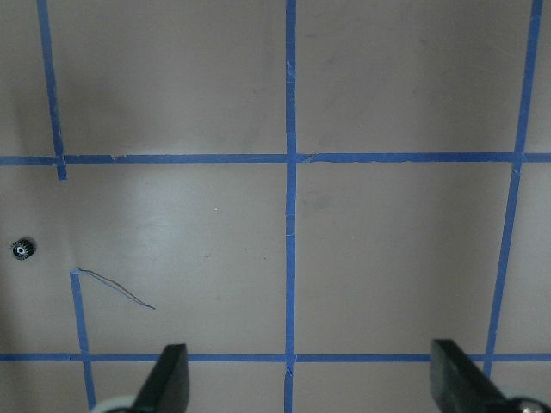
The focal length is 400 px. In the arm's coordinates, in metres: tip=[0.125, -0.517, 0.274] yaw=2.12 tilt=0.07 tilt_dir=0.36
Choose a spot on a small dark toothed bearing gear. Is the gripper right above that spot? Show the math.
Small dark toothed bearing gear: pixel (23, 247)
Spot straight below the gripper: (292, 213)
Gap right in the picture ≈ -0.296 m
Gap up in the picture ≈ -0.032 m
Picture right, in the arm's axes = (cos(yaw), sin(yaw)) = (cos(2.12), sin(2.12)) = (-0.522, 0.853)
Picture up, in the arm's axes = (-sin(yaw), cos(yaw)) = (-0.853, -0.522)
Move = gap right · picture right + gap up · picture up = -0.296 · (-0.522, 0.853) + (-0.032) · (-0.853, -0.522) = (0.182, -0.236) m
Target = tip + move = (0.125, -0.517) + (0.182, -0.236) = (0.307, -0.753) m
Distance to move = √(0.182² + (-0.236)²) = 0.298 m
Lined up (within 0.02 m)? 0.298 ≥ 0.02, so no
